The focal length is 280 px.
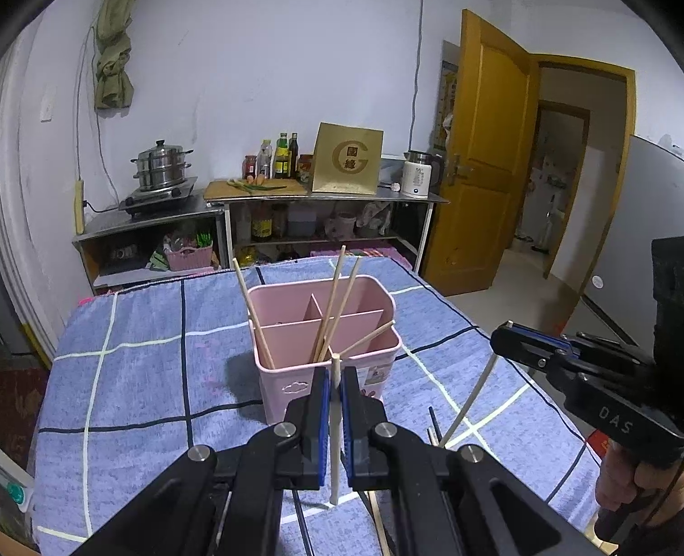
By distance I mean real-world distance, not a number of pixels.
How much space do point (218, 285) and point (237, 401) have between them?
27.3cm

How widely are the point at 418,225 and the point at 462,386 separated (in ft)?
4.307

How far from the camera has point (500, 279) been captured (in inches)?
90.63

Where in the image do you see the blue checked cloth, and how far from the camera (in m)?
(127,385), 0.286 m

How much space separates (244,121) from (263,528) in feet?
5.324

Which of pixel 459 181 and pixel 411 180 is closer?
pixel 411 180

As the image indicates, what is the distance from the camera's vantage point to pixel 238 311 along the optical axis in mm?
461

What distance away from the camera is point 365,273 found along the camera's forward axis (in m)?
0.620

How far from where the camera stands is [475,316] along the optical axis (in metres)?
1.747

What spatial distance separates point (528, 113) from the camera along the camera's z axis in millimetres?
1358

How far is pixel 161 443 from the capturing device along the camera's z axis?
22.9cm

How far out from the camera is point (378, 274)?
2.040 feet

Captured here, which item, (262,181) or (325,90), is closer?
(262,181)

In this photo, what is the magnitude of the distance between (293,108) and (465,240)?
1.337 m

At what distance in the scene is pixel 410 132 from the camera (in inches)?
63.37

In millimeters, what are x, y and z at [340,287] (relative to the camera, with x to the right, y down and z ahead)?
(-1, 11, 326)

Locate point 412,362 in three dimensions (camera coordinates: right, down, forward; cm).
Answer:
(10.7, 12.6, 39.8)

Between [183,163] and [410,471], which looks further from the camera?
[183,163]

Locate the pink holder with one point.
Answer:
(377, 348)
